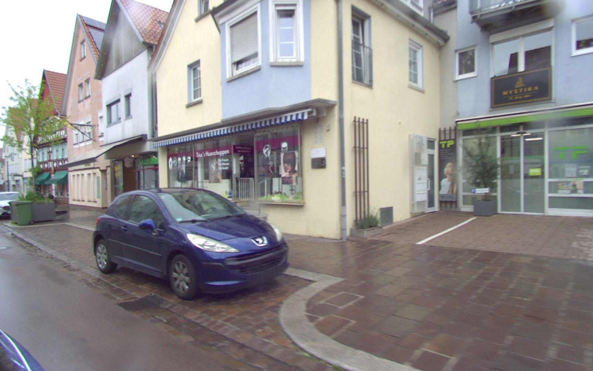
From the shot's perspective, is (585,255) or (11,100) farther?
(11,100)

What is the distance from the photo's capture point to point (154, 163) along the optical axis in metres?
15.6

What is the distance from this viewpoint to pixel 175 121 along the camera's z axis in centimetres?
1358

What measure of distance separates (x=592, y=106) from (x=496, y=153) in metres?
2.69

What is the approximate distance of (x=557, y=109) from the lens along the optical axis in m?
9.99

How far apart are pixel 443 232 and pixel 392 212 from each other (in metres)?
1.78

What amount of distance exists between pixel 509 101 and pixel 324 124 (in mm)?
6718

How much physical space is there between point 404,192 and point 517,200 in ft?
12.7

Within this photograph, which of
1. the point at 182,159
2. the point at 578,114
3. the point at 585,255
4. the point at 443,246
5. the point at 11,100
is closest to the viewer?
the point at 585,255

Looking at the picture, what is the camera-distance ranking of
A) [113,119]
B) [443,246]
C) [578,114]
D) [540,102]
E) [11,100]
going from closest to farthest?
[443,246] → [578,114] → [540,102] → [11,100] → [113,119]

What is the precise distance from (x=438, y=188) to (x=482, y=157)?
199 cm

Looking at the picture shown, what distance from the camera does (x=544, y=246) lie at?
668 centimetres

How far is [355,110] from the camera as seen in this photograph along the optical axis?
874 cm

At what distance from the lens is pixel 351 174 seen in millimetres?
8586

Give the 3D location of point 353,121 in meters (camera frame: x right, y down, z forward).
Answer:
(1.45, -1.57, 8.64)

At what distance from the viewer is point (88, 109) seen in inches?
906

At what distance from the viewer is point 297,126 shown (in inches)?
367

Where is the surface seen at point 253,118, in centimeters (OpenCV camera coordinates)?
(-123, -184, 966)

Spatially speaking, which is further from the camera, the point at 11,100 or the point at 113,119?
the point at 113,119

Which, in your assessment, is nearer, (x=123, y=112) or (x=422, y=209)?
(x=422, y=209)

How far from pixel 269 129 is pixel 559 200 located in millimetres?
8888

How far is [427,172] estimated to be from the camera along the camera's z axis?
1141 centimetres

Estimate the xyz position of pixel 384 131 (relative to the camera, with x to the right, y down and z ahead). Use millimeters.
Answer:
(2499, -1501, 9775)
